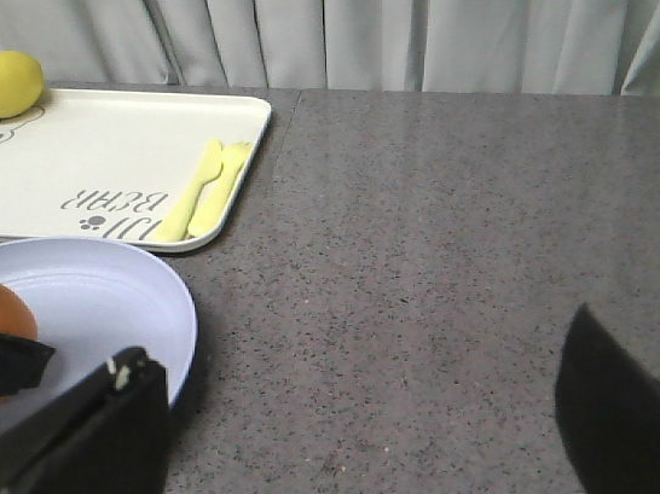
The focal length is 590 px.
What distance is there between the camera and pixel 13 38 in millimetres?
707

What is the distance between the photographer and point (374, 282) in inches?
16.94

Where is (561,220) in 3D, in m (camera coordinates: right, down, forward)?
(0.189, -0.022, 0.484)

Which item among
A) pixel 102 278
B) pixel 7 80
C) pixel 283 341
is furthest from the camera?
pixel 7 80

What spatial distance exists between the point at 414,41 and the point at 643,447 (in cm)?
63.2

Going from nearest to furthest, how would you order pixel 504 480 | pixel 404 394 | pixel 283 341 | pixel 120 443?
pixel 120 443 < pixel 504 480 < pixel 404 394 < pixel 283 341

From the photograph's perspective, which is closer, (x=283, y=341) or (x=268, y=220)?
(x=283, y=341)

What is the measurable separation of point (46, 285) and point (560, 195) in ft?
1.356

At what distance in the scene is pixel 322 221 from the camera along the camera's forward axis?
1.610 feet

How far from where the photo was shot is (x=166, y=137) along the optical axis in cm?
60.5

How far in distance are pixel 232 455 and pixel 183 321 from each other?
88mm

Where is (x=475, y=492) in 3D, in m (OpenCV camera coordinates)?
(0.073, 0.123, 0.305)

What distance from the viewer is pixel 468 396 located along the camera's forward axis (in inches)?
13.77

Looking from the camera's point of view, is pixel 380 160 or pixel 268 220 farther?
pixel 380 160

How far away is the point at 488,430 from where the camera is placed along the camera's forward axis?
33.2 cm

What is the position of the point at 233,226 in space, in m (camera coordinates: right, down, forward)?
(-0.078, -0.017, 0.487)

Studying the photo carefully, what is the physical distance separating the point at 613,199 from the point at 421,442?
301 millimetres

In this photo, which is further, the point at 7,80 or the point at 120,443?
the point at 7,80

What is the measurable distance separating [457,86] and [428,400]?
447mm

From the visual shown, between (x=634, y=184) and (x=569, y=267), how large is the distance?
0.146m

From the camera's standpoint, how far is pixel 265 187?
0.533m

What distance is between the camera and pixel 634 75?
0.662 metres

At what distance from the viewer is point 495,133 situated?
60.6 centimetres
